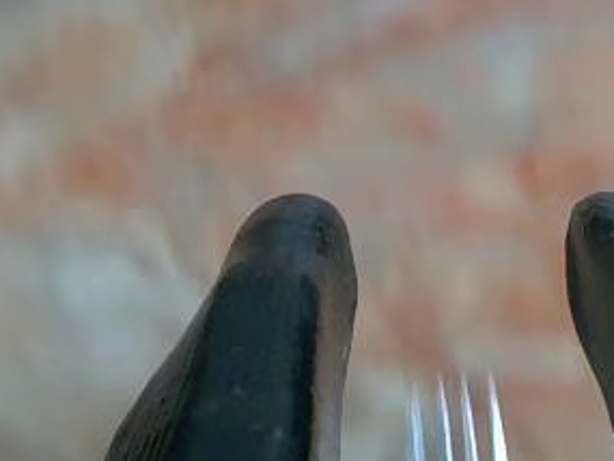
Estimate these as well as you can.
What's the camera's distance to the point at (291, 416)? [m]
0.063 m
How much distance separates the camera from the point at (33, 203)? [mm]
280 mm
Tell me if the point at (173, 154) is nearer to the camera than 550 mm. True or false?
true
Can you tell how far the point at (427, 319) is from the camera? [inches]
9.2 in
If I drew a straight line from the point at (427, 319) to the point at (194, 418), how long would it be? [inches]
6.9 in
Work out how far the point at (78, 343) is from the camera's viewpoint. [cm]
23.3 cm
